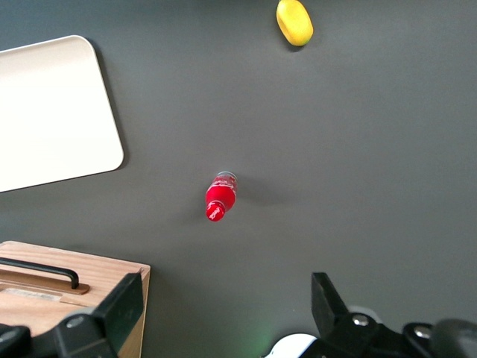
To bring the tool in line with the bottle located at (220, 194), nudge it left.
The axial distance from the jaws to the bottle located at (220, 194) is 0.320 m.
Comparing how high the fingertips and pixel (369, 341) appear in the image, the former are higher.
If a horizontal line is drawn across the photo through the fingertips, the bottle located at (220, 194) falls above it.
